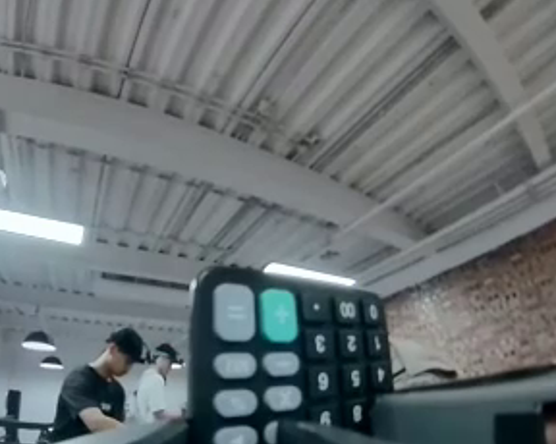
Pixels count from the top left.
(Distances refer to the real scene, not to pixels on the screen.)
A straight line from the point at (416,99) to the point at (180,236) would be 8 feet long.
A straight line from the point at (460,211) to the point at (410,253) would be 3 feet long.
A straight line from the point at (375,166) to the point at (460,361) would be 8 feet long.
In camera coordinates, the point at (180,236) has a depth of 10 feet.
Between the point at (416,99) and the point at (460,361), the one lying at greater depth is the point at (460,361).
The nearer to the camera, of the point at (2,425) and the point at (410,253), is the point at (2,425).
